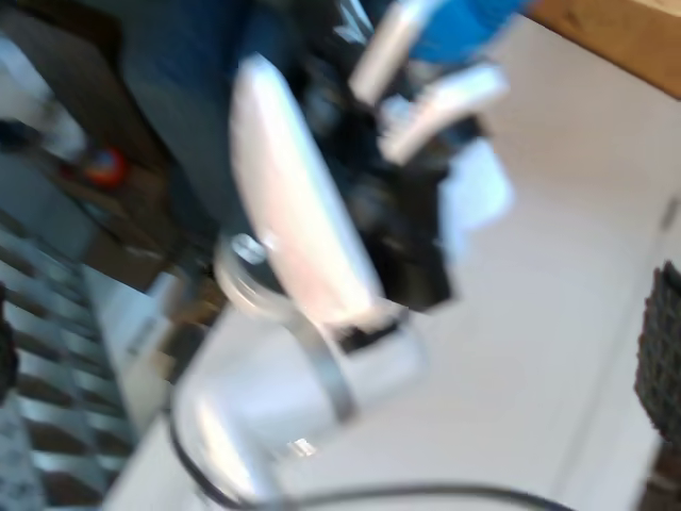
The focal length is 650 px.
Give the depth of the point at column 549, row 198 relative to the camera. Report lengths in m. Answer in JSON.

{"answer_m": 1.554}

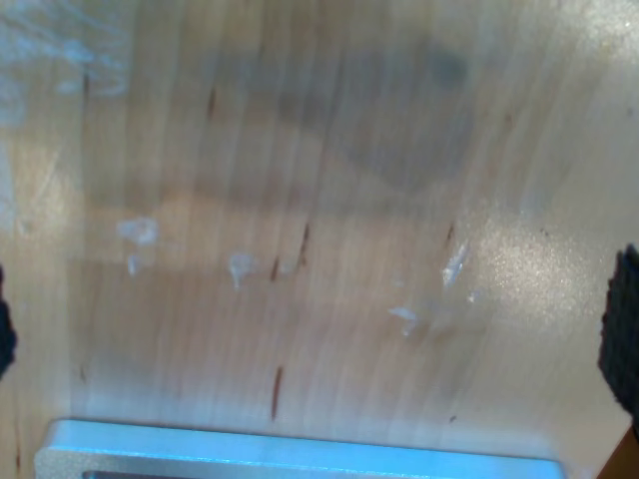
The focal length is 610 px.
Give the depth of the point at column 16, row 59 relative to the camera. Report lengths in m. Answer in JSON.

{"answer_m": 0.120}

